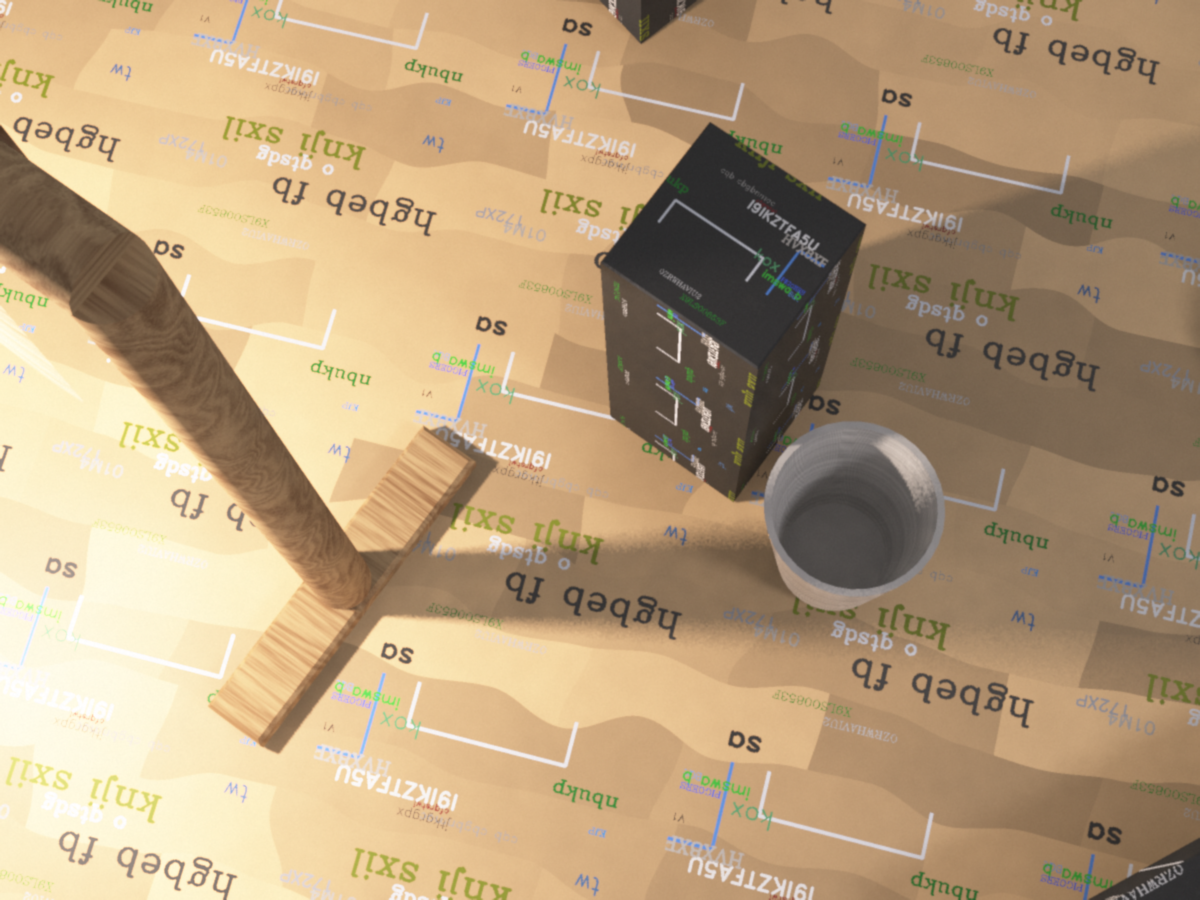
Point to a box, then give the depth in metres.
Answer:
(724, 308), 0.684 metres

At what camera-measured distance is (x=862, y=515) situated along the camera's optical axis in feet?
2.83

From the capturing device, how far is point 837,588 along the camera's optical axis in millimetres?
766

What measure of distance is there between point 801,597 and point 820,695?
4.5 cm

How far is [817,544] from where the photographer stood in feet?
2.82

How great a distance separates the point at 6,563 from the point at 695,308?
1.231 ft

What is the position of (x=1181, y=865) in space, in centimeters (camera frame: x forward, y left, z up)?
(75.3, -23.3, -16.6)

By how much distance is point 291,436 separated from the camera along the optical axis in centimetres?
88.3

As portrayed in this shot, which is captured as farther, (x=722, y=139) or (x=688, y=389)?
(x=688, y=389)

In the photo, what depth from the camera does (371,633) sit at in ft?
2.81

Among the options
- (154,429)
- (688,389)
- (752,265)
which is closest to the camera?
(752,265)

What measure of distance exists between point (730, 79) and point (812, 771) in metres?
0.34

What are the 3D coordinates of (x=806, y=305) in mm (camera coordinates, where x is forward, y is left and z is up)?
(685, -75, 53)

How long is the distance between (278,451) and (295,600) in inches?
8.88

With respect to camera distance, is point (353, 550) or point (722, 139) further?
point (353, 550)

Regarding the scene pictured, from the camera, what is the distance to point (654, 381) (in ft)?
2.56

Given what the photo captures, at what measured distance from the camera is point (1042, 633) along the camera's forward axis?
2.787 feet

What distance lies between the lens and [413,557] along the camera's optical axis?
2.841 ft
